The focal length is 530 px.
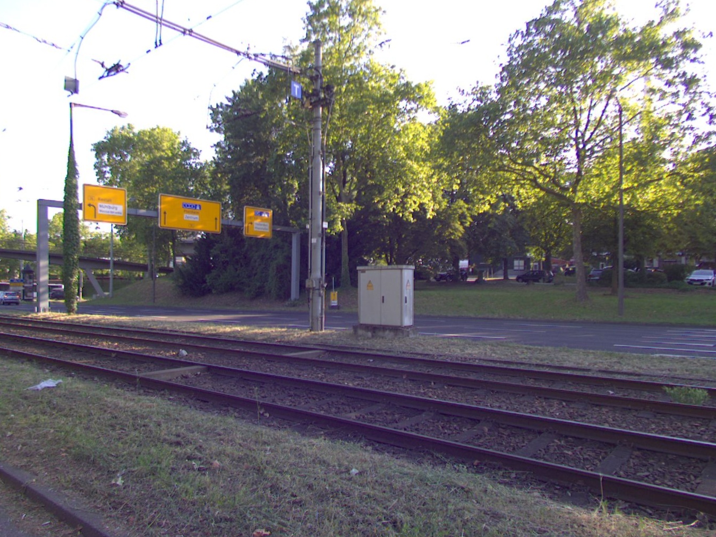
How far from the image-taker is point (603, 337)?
17573 millimetres

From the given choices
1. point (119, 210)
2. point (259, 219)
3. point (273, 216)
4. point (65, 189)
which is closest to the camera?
point (65, 189)

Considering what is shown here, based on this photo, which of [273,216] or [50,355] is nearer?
[50,355]

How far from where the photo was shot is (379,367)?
10.5m

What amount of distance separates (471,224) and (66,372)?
4604 cm

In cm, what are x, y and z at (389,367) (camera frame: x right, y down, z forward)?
(60, 190, 1052)

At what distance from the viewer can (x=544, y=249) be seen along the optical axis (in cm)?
7162

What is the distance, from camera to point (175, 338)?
15431 millimetres

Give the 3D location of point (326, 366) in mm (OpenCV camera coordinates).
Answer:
(-606, 1817, 10040)

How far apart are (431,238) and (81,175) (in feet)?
87.2

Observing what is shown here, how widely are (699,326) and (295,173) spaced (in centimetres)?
2582

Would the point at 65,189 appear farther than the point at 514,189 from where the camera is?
No

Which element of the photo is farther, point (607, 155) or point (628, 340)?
point (607, 155)

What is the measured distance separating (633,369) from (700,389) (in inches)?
73.4

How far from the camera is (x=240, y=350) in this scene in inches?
520

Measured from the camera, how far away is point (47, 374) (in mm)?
8757

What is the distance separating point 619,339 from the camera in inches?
658

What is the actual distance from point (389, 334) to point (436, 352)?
1.82 meters

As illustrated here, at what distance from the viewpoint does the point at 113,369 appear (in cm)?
946

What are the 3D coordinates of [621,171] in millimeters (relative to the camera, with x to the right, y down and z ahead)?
(12519, -4527, 26837)

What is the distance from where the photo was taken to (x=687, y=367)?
30.0ft

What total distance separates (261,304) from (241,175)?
1048 centimetres

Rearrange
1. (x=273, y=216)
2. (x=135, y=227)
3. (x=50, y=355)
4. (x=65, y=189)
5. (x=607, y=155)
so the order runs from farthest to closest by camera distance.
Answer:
1. (x=135, y=227)
2. (x=273, y=216)
3. (x=607, y=155)
4. (x=65, y=189)
5. (x=50, y=355)
